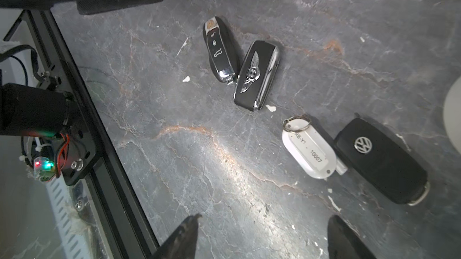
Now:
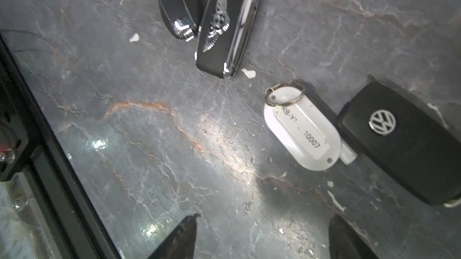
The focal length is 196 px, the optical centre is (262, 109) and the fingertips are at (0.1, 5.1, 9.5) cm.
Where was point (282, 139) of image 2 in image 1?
[295, 156]
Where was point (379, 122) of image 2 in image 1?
[361, 145]
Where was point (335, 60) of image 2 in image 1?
[332, 101]
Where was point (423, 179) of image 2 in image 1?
[391, 185]
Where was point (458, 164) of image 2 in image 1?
[414, 176]
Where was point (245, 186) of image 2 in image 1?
[266, 192]
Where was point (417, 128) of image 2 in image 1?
[385, 149]
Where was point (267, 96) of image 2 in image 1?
[284, 125]
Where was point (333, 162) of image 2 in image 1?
[331, 173]
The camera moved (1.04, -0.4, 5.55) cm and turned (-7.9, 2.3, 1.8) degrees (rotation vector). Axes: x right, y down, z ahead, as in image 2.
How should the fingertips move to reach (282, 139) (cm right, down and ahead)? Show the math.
In image 1: (295, 156)
Lens distortion: small, but non-square pixels can throw off triangulation
Estimated depth ≈ 12.1 cm
Right of the camera = (x − centre x) × depth / focal length = (282 − 262) × 12.1 / 196 = 1.2 cm
Down from the camera = (y − centre y) × depth / focal length = (139 − 109) × 12.1 / 196 = 1.9 cm
From the fingertips = (right, down, depth) − fingertips = (1.2, 1.9, 12.1) − (0.1, 5.1, 9.5) = (1.1, -3.2, 2.6) cm
Between the fingers? no
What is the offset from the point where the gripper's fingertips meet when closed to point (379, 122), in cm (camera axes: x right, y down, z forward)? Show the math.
In image 1: (361, 145)
Lens distortion: small
Corrected for the turn = (361, 145) rotated by (7.9, -2.3, -1.8) degrees = (351, 114)
Shift in x = 351 − 379 = -28 px
Pixels from centre = 351 − 262 = 89 px
Depth = (focal length × move right − pixels from centre × move ahead) / shift = (196 × 1.04 − 89 × 5.55) / (-28) = (203.84 − 493.95) / (-28) = -290.11 / (-28) = 10.4 cm
Right of the camera = (x − centre x) × depth / focal length = (379 − 262) × 10.4 / 196 = 6.2 cm
Down from the camera = (y − centre y) × depth / focal length = (122 − 109) × 10.4 / 196 = 0.7 cm
From the fingertips = (right, down, depth) − fingertips = (6.2, 0.7, 10.4) − (0.1, 5.1, 9.5) = (6.1, -4.4, 0.9) cm
Between the fingers? no
